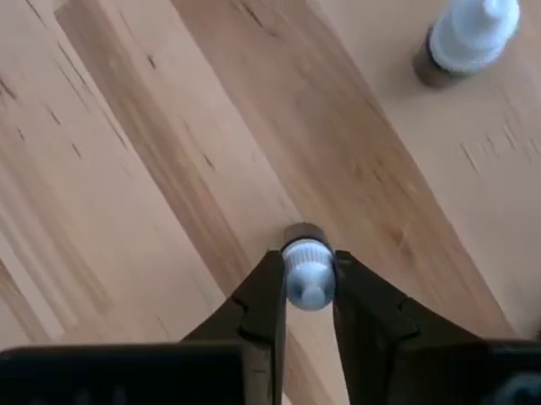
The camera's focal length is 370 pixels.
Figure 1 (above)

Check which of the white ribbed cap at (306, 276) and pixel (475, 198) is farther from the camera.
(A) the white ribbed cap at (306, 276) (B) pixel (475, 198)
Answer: (B)
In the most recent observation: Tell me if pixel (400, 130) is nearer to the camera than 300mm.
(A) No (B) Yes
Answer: (B)
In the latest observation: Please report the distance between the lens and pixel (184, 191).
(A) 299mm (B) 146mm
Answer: (B)
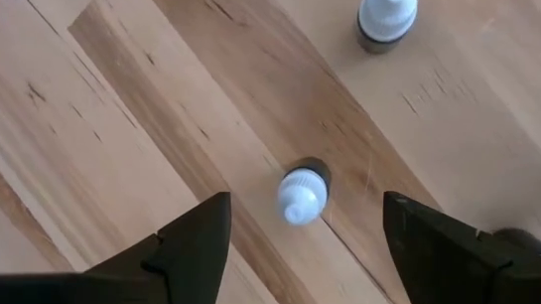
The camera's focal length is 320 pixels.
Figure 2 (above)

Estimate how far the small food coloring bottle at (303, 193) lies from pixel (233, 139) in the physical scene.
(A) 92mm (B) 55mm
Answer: (B)
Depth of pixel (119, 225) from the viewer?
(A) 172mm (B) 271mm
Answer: (A)
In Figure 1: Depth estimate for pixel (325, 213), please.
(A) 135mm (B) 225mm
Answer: (A)
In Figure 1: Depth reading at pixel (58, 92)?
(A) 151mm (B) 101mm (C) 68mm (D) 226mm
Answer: (A)
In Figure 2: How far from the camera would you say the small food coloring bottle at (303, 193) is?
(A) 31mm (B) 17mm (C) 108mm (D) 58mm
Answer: (C)
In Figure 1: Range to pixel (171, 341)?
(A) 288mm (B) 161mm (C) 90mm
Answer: (B)
